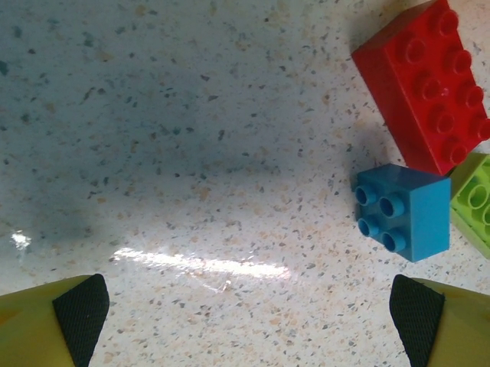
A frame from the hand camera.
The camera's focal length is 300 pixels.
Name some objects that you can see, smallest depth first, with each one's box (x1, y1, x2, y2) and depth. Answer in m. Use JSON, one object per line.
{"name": "red toy brick", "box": [352, 0, 490, 174], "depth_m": 0.112}
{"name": "blue toy brick", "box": [354, 164, 451, 262], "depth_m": 0.114}
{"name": "green toy brick", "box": [450, 153, 490, 258], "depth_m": 0.153}

